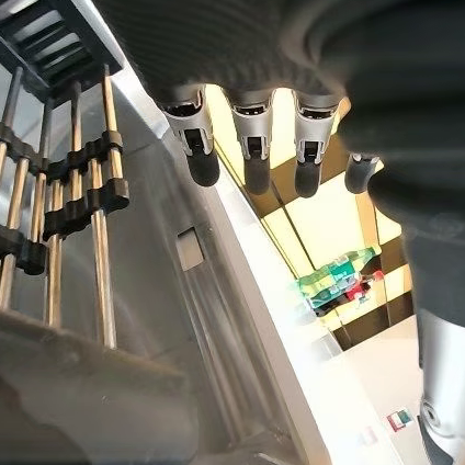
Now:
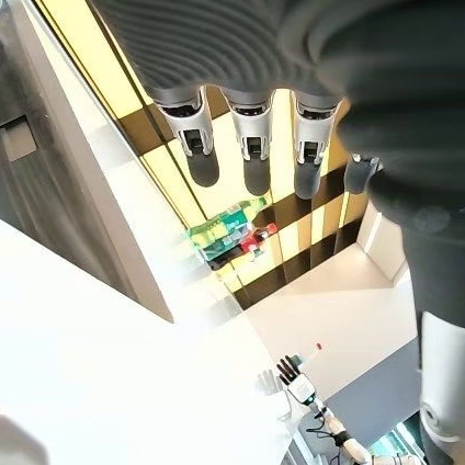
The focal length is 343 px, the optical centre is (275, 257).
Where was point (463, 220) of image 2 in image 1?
on the gripper
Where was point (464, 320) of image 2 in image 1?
on the gripper
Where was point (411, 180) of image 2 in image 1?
on the gripper
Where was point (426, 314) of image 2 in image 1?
on the gripper
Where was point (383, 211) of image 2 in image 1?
on the gripper
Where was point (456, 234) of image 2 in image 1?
on the gripper
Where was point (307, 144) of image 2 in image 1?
on the gripper
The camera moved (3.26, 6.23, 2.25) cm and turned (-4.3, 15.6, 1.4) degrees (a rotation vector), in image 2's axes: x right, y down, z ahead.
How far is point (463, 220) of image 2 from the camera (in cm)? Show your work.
Same point in image 1: it moves with the camera, so can't triangulate
Depth ≈ 6.3 cm
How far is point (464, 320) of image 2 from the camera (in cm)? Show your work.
Same point in image 1: it moves with the camera, so can't triangulate
Depth ≈ 7.9 cm
